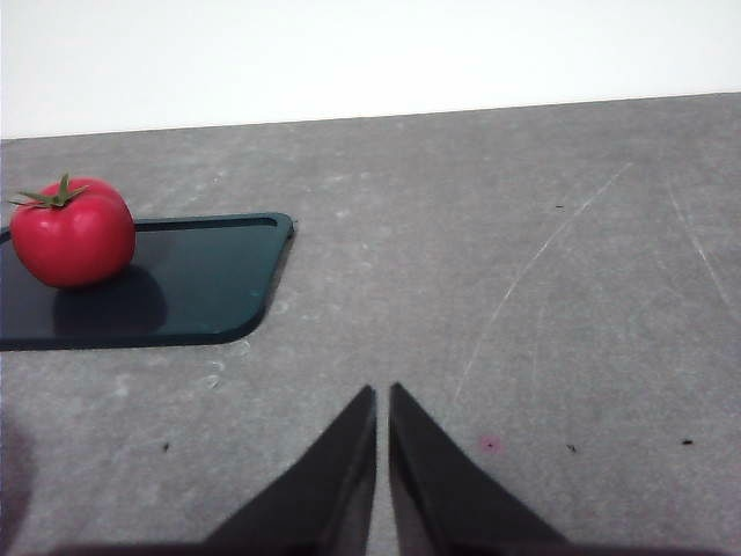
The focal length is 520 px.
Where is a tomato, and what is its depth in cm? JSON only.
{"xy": [73, 229], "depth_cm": 34.4}
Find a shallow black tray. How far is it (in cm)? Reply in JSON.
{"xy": [210, 291], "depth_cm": 36.5}
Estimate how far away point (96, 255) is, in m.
0.355
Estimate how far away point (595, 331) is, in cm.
30.8
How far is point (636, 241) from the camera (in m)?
0.387
